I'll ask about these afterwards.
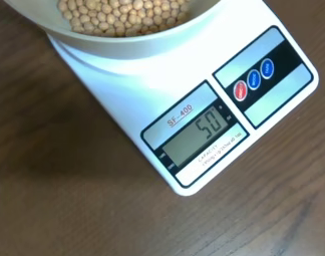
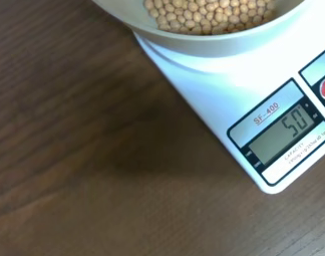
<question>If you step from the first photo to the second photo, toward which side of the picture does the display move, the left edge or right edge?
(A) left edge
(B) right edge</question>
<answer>B</answer>
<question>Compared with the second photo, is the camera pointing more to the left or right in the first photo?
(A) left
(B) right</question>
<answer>B</answer>
